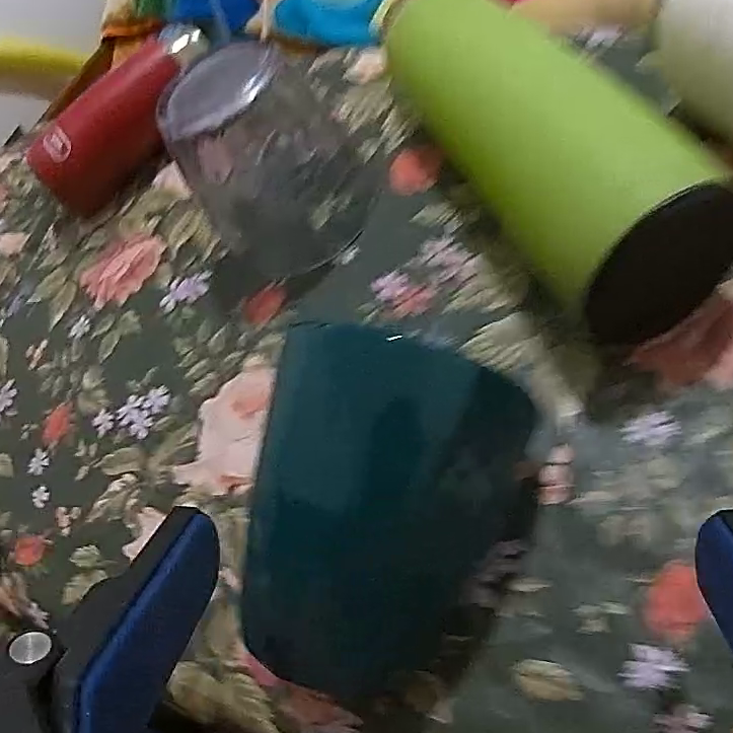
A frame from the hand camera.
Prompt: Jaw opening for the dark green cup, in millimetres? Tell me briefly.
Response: To grasp the dark green cup, the gripper must open about 62 mm.

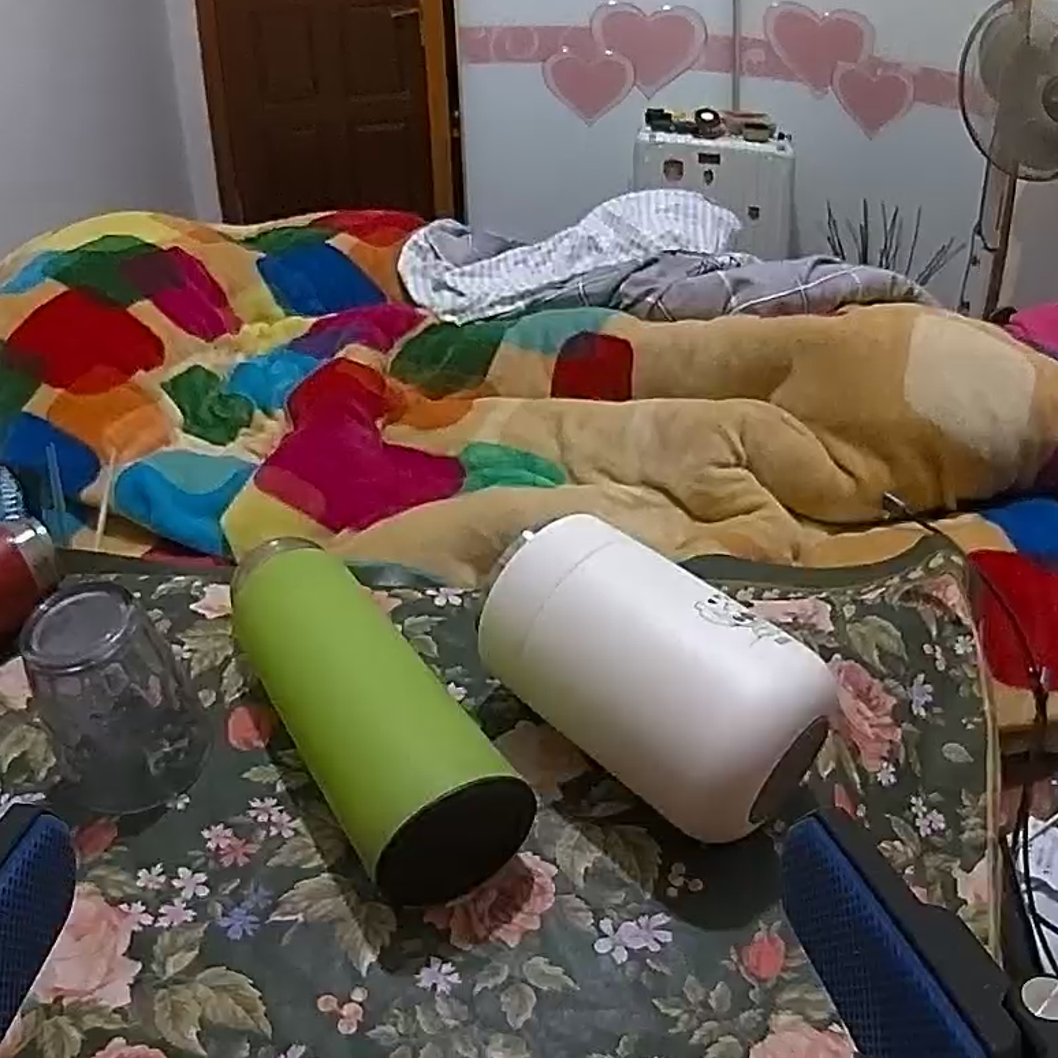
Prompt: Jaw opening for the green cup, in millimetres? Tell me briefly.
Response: To grasp the green cup, the gripper must open about 59 mm.

